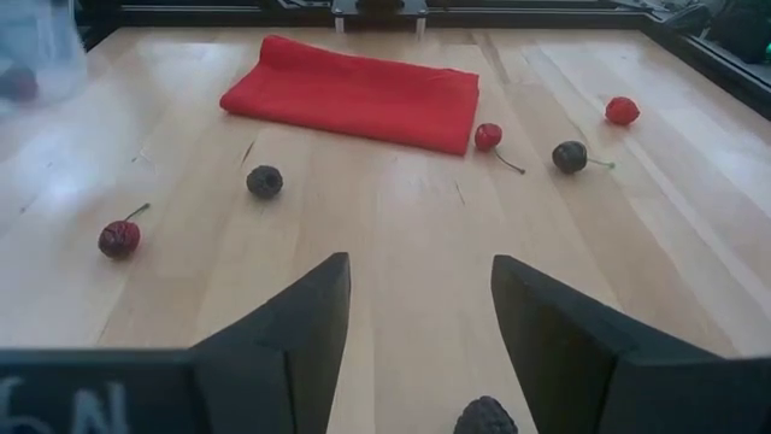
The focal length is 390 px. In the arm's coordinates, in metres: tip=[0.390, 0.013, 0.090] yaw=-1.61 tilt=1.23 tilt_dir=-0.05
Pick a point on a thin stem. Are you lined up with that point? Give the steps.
Thin stem: at (501, 158)
Where the gripper would land if lowered vertically: (405, 433)
Offset right in the image ≈ 0.086 m
Offset up in the image ≈ 0.209 m
Image right, in the arm's axes = (cos(yaw), sin(yaw)) = (cos(-1.61), sin(-1.61)) = (-0.039, -0.999)
Image up, in the arm's axes = (-sin(yaw), cos(yaw)) = (0.999, -0.039)
Move = offset right * image right + offset up * image up = 0.086 * (-0.039, -0.999) + 0.209 * (0.999, -0.039) = (0.205, -0.094) m
Goal = tip + move = (0.390, 0.013) + (0.205, -0.094) = (0.595, -0.081) m
Distance to move = sqrt(0.205^2 + (-0.094)^2) = 0.226 m
Lined up (within 0.02 m)? 0.226 >= 0.02, so no
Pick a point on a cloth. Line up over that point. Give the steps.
Cloth: at (315, 88)
Where the gripper would land if lowered vertically: (405, 433)
Offset right in the image ≈ -0.079 m
Offset up in the image ≈ 0.300 m
Image right, in the arm's axes = (cos(yaw), sin(yaw)) = (cos(-1.61), sin(-1.61)) = (-0.039, -0.999)
Image up, in the arm's axes = (-sin(yaw), cos(yaw)) = (0.999, -0.039)
Move = offset right * image right + offset up * image up = -0.079 * (-0.039, -0.999) + 0.300 * (0.999, -0.039) = (0.303, 0.067) m
Goal = tip + move = (0.390, 0.013) + (0.303, 0.067) = (0.693, 0.080) m
Distance to move = sqrt(0.303^2 + 0.067^2) = 0.310 m
Lined up before the move (within 0.02 m)? 0.310 >= 0.02, so no
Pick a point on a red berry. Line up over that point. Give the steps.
Red berry: at (622, 112)
Where the gripper would land if lowered vertically: (405, 433)
Offset right in the image ≈ 0.208 m
Offset up in the image ≈ 0.265 m
Image right, in the arm's axes = (cos(yaw), sin(yaw)) = (cos(-1.61), sin(-1.61)) = (-0.039, -0.999)
Image up, in the arm's axes = (-sin(yaw), cos(yaw)) = (0.999, -0.039)
Move = offset right * image right + offset up * image up = 0.208 * (-0.039, -0.999) + 0.265 * (0.999, -0.039) = (0.257, -0.218) m
Goal = tip + move = (0.390, 0.013) + (0.257, -0.218) = (0.647, -0.205) m
Distance to move = sqrt(0.257^2 + (-0.218)^2) = 0.337 m
Lined up before the move (within 0.02 m)? 0.337 >= 0.02, so no
